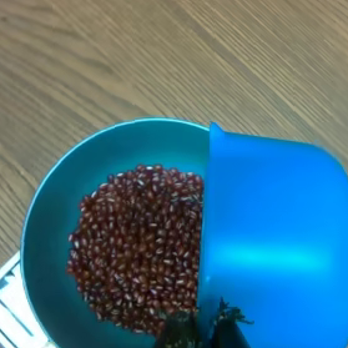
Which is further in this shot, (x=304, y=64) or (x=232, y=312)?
(x=304, y=64)

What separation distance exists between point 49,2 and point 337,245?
0.383 m

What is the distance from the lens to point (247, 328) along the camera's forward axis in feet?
0.304

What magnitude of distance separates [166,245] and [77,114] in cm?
15.3

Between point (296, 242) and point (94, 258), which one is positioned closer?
point (296, 242)

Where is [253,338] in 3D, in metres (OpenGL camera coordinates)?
(0.019, -0.039, -0.094)

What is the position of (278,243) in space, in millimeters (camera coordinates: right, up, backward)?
(25, -17, -94)

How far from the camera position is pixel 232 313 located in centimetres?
9.2

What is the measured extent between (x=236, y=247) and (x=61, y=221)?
0.733 ft

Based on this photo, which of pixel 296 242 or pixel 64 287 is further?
pixel 64 287

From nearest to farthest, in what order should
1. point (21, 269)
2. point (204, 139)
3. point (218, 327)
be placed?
point (218, 327)
point (21, 269)
point (204, 139)

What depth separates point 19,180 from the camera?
365mm

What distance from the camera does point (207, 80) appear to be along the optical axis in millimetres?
384

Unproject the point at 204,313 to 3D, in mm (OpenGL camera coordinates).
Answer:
(7, -32, -91)

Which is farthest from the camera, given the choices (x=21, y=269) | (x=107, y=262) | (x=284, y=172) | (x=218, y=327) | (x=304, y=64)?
(x=304, y=64)

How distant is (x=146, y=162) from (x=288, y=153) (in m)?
0.211

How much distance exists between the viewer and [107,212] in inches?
12.16

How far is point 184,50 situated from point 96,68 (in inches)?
3.28

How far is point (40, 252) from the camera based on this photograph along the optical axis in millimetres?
272

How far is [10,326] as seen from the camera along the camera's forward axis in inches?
12.87

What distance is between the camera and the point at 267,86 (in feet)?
1.260

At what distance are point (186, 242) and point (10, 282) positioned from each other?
0.145 metres

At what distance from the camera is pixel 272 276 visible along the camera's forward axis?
9.3 centimetres
